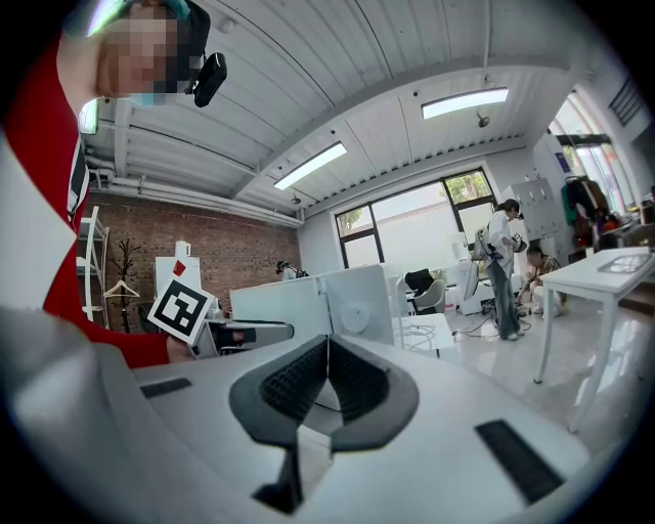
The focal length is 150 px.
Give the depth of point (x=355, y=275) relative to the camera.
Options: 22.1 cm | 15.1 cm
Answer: 22.1 cm
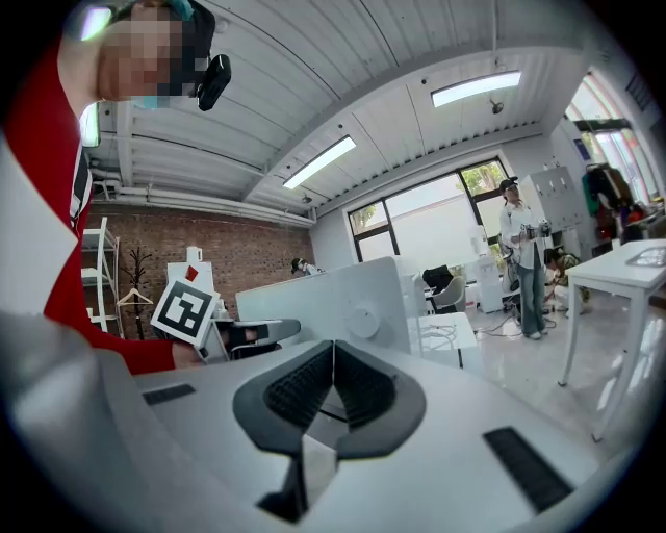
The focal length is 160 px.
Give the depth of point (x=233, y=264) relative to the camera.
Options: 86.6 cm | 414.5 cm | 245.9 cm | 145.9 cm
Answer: 245.9 cm
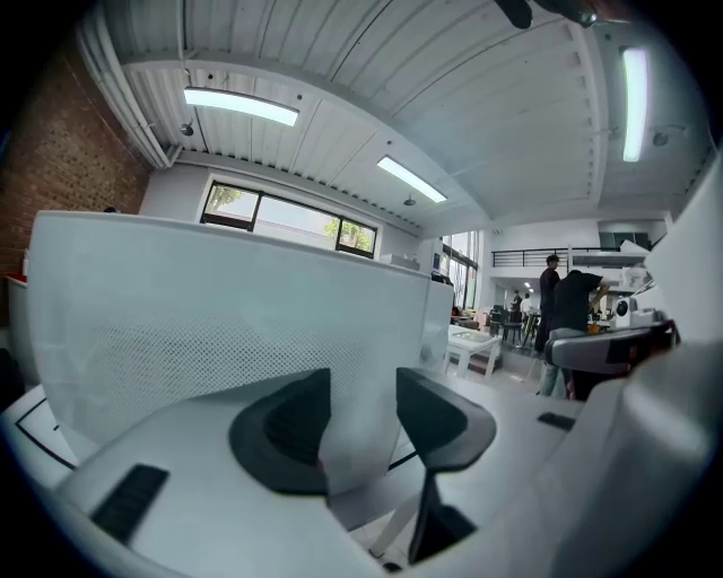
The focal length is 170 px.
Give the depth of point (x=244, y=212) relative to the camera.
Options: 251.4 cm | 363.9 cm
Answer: 251.4 cm
